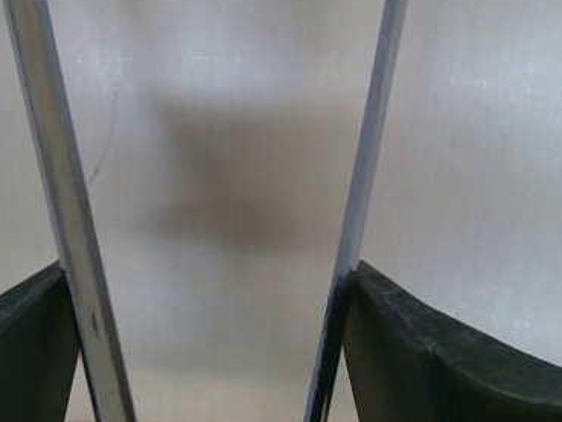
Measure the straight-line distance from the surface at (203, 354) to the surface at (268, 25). 0.105 m.
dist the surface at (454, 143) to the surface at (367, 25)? 0.042 m.
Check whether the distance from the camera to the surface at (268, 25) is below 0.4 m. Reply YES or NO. YES.
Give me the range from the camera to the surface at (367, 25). 0.166 m.
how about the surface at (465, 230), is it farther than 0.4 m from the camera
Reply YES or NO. NO.
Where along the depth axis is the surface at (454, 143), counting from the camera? 0.173 m.
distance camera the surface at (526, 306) 0.185 m.
